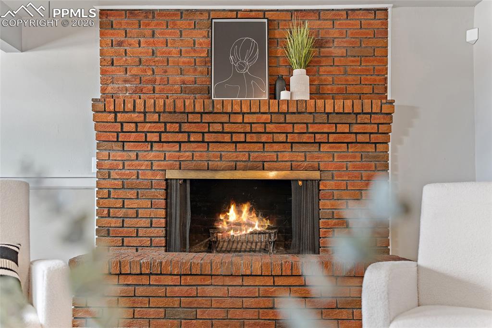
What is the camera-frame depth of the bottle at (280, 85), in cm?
280.0
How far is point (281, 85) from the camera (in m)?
2.763
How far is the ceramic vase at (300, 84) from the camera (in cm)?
278.0
